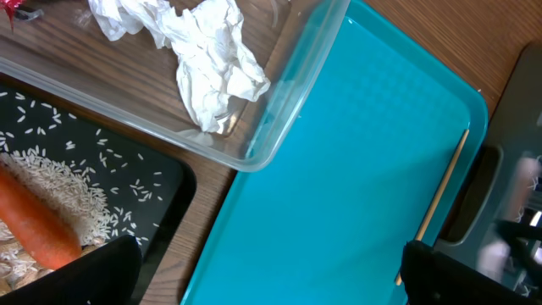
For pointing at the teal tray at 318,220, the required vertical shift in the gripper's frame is down.
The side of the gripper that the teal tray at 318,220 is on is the right.
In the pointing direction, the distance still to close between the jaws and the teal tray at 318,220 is 0.194 meters.
